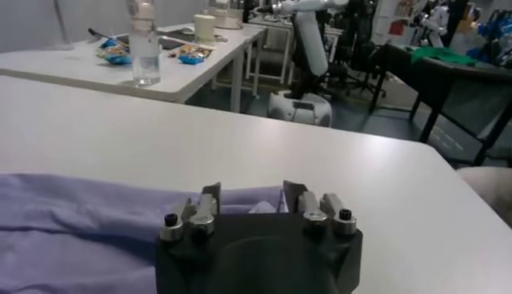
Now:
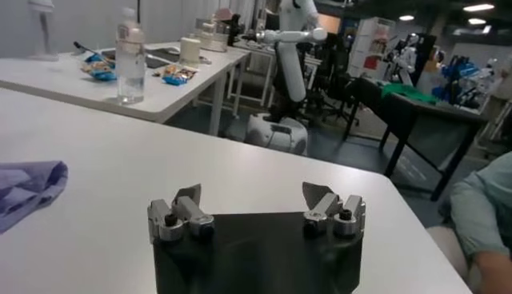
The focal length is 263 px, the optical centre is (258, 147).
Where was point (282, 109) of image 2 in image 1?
[303, 85]
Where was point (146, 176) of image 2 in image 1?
[167, 158]
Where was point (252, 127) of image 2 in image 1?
[273, 105]
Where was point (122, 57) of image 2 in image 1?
[134, 37]
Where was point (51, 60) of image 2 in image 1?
[67, 49]
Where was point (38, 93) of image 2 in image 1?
[57, 82]
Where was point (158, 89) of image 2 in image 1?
[174, 69]
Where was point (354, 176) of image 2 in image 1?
[393, 147]
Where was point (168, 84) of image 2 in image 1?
[184, 63]
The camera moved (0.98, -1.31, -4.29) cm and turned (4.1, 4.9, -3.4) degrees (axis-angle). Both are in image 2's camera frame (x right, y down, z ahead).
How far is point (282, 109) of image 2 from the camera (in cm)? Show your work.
Same point in image 1: (303, 85)
Lens distortion: small
With the camera's turn undone = (303, 85) rotated by (-4.1, -4.9, 3.4) degrees = (283, 107)
Disparity in y = 107 - 109 = -2 px, too small to triangulate
Depth ≈ 235.2 cm
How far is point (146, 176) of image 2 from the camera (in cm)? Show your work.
Same point in image 1: (167, 158)
Lens distortion: small
With the camera's turn undone = (167, 158) rotated by (-4.1, -4.9, 3.4) degrees = (139, 171)
Disparity in x = 139 - 146 = -7 px, too small to triangulate
Depth ≈ 44.8 cm
